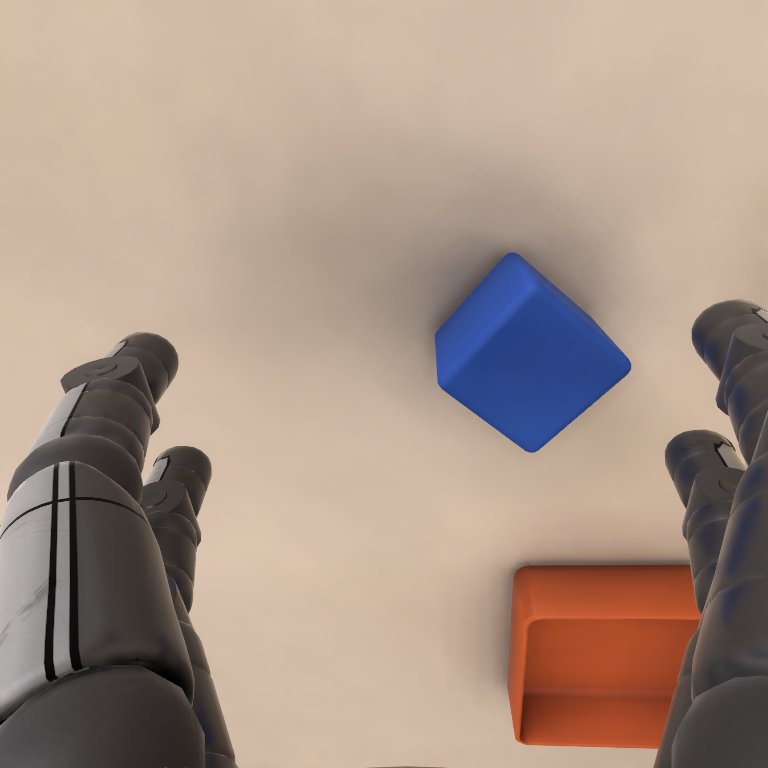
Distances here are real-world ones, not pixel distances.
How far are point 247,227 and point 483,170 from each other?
97 millimetres

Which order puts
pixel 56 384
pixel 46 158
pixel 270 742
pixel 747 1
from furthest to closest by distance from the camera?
pixel 270 742 → pixel 56 384 → pixel 46 158 → pixel 747 1

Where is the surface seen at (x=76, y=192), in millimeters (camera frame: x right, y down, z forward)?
(-126, -79, 201)

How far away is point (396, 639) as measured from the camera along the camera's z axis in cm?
31.9

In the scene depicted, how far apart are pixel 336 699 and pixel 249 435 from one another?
22.9 cm

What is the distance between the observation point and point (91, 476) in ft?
0.234

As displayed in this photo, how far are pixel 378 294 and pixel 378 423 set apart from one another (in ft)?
0.217

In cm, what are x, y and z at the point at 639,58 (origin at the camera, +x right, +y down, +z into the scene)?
(8.8, -11.2, 16.8)

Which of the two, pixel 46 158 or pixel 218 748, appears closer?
pixel 218 748

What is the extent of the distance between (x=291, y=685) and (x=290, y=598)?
92mm

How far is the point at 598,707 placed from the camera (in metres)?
0.317

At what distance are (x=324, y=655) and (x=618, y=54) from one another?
360 mm

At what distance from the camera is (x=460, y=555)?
0.921 ft

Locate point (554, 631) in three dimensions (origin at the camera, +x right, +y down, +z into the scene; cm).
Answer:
(10.5, 15.2, 30.1)

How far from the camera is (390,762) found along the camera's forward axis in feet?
1.279

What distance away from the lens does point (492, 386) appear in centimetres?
17.4

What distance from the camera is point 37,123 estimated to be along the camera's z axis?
0.624ft

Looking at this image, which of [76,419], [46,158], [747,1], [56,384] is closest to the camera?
[76,419]

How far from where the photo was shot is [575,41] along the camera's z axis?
0.167 m

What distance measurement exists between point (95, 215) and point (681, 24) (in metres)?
0.229

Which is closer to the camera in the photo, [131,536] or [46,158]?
[131,536]

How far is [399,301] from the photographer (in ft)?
0.700

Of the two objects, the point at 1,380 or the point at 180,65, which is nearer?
the point at 180,65
